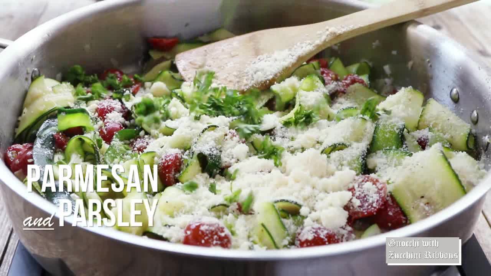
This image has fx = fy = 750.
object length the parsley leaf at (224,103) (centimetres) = 5.2
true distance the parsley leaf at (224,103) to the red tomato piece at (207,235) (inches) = 5.3
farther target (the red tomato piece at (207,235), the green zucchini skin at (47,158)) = green zucchini skin
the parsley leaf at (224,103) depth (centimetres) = 50.9
